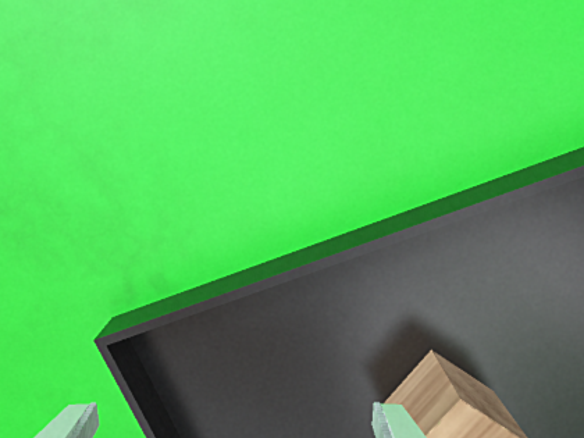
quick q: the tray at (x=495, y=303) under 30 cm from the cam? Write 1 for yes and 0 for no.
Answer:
1
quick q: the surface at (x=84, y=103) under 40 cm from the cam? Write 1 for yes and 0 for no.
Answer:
1
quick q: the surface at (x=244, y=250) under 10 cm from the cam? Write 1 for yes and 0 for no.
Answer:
0
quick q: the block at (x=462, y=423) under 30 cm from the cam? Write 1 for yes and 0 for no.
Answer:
1
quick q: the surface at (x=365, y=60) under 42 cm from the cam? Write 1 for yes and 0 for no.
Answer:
1
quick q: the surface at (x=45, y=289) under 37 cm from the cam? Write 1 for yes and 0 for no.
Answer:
1
